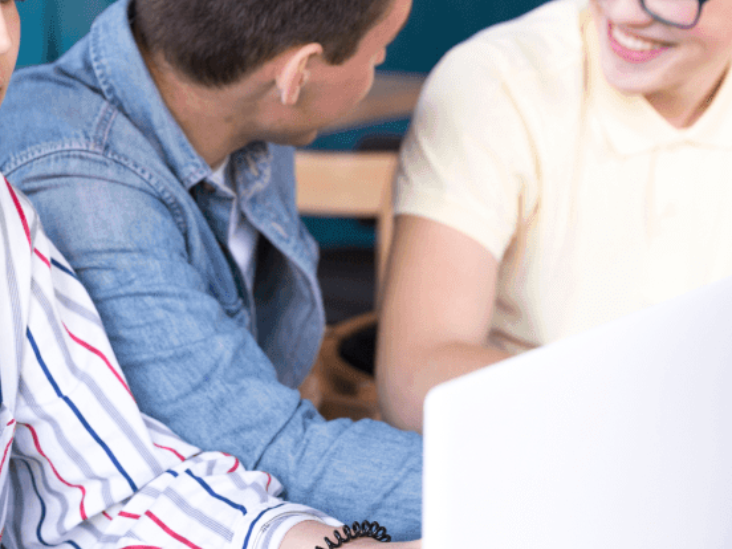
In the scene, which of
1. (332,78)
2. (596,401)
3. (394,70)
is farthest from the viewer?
(394,70)

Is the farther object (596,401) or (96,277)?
(96,277)

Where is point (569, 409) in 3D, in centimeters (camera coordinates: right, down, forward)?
(10, 7, 78)

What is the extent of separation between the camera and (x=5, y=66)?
1064mm

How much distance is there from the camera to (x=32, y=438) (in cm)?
126

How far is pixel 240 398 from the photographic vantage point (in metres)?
1.36

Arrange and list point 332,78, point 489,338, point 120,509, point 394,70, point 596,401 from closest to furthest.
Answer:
point 596,401, point 120,509, point 332,78, point 489,338, point 394,70

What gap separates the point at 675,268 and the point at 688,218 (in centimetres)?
6

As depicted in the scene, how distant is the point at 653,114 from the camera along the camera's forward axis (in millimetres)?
1881

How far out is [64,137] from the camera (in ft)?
4.63

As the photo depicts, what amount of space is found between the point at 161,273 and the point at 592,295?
0.68 meters

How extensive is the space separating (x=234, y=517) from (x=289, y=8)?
0.49 m

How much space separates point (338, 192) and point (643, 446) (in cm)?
214

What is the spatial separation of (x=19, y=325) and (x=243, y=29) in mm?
378

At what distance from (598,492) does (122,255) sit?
25.0 inches

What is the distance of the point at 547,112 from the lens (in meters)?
1.83

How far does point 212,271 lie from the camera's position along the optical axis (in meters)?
1.53

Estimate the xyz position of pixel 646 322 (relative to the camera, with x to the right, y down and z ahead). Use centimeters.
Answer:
(14, 2, 83)

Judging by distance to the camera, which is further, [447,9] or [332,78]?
[447,9]

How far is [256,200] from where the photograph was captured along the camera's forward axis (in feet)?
5.33

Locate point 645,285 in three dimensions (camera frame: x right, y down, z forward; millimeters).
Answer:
(325, 14, 1908)

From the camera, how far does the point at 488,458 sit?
2.41 feet

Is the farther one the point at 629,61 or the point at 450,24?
the point at 450,24
